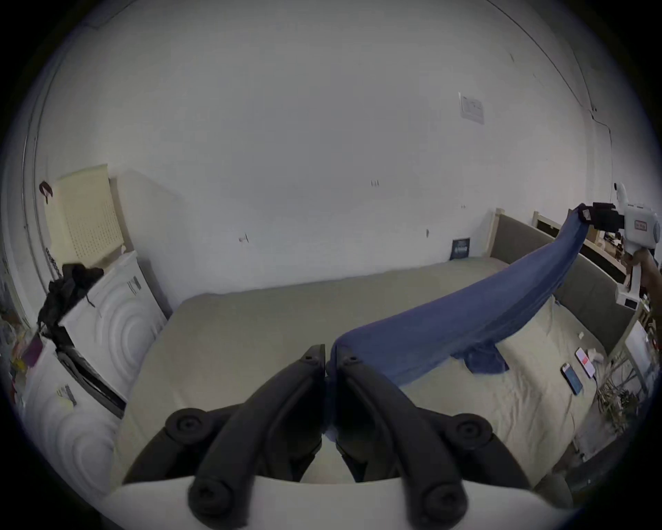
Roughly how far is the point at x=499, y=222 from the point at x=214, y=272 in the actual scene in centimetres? 179.3 centimeters
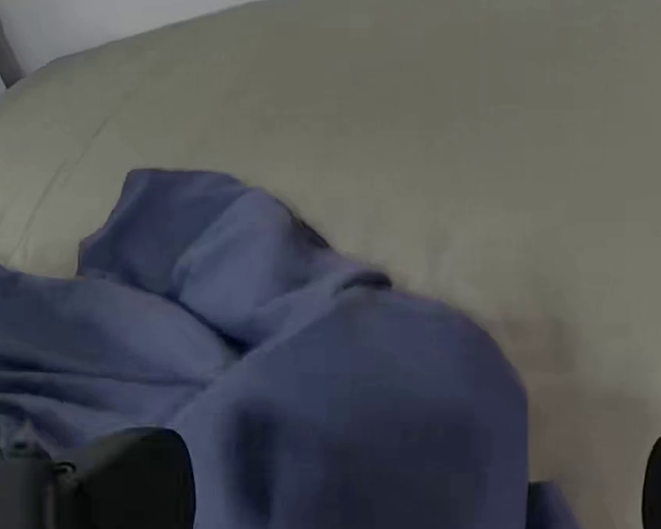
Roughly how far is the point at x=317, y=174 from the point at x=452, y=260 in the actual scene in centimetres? 14.3 centimeters
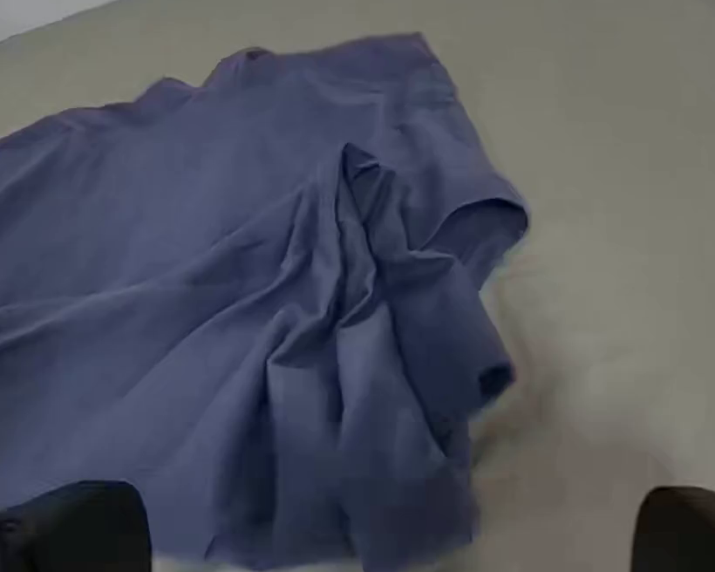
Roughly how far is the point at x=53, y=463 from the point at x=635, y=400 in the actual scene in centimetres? 28.2 centimeters
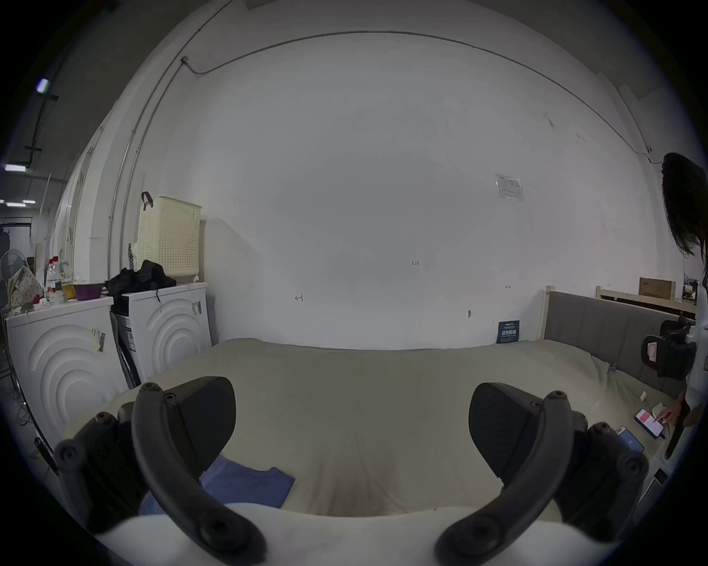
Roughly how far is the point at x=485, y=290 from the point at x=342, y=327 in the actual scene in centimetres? 86.7 centimeters
